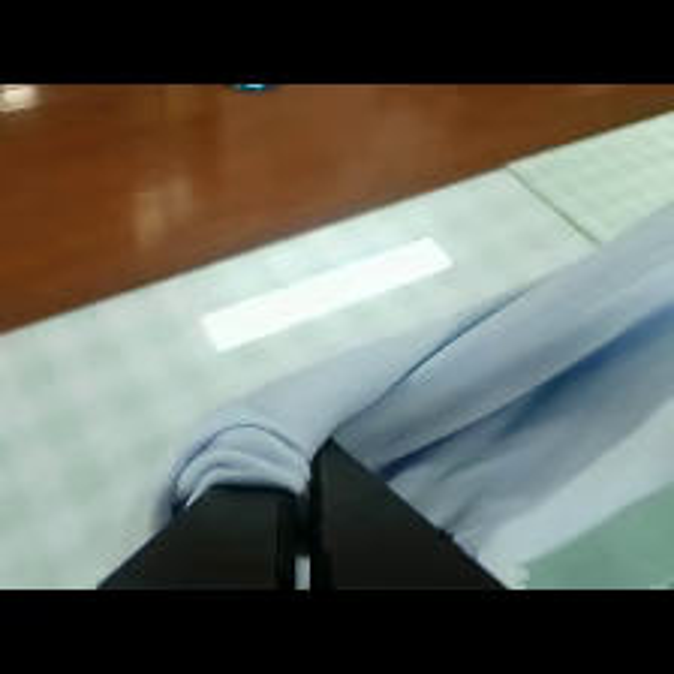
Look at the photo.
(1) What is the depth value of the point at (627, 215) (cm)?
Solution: 100.4 cm
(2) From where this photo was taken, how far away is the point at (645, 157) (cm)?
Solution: 109.7 cm
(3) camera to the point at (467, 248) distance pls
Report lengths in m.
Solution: 0.947 m
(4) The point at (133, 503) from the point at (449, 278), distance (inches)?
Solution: 18.6 in
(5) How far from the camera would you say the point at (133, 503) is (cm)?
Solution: 69.5 cm
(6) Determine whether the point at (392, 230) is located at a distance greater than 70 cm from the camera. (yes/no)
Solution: yes
